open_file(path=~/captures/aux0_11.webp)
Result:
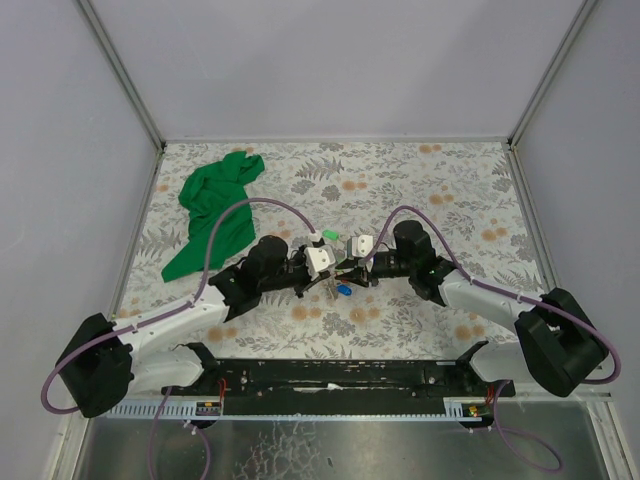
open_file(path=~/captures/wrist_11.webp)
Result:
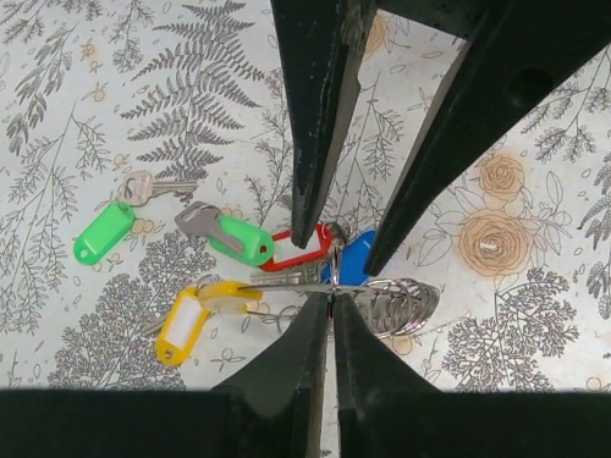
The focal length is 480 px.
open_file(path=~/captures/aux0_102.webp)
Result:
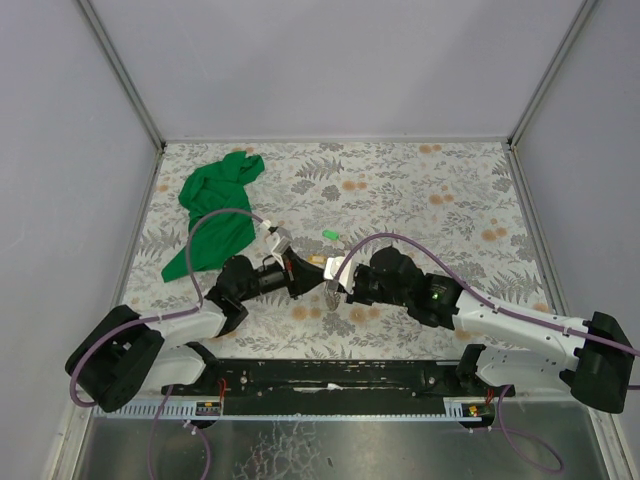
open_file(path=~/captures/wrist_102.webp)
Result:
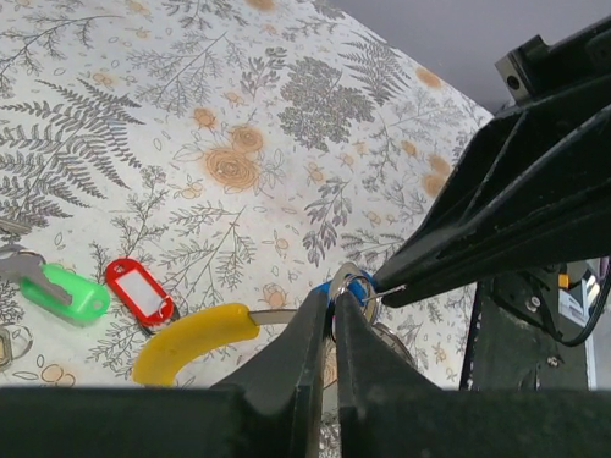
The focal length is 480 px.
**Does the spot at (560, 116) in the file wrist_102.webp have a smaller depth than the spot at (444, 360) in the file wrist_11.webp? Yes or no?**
Yes.

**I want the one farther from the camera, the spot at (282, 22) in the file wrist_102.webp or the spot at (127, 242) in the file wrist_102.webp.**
The spot at (282, 22) in the file wrist_102.webp.

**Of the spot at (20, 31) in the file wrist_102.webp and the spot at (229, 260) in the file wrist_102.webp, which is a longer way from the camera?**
The spot at (20, 31) in the file wrist_102.webp.

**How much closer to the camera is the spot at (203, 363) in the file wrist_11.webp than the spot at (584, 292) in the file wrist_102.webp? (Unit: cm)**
19.6 centimetres.

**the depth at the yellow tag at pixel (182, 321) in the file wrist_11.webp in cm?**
About 28.7 centimetres.

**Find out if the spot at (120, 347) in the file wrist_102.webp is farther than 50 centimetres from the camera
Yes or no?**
No.

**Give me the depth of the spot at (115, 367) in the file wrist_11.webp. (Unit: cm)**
About 29.3 centimetres.

